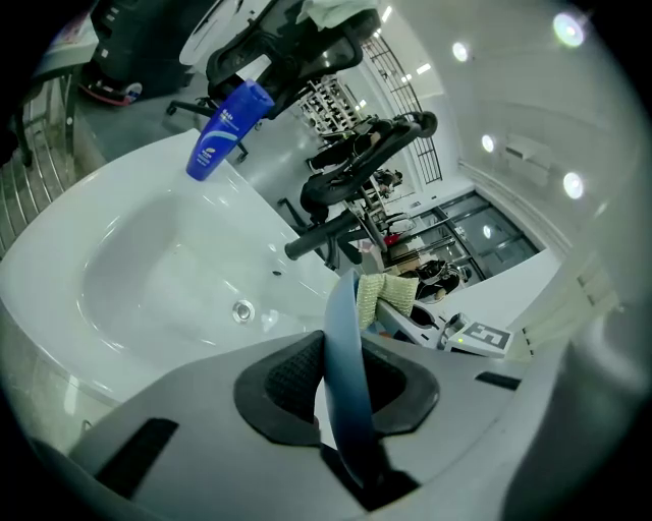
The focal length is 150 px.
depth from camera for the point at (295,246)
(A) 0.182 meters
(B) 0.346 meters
(B) 0.346 meters
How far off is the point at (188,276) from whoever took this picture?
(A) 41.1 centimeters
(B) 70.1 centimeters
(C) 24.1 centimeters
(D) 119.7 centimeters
(C) 24.1 centimeters
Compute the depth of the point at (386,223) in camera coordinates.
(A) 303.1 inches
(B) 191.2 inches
(B) 191.2 inches
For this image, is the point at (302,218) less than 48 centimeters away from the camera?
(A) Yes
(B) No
(B) No
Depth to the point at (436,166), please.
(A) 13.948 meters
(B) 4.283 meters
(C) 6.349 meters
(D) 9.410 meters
(B) 4.283 meters
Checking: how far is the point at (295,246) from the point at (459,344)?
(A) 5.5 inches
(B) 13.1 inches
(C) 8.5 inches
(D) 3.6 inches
(B) 13.1 inches
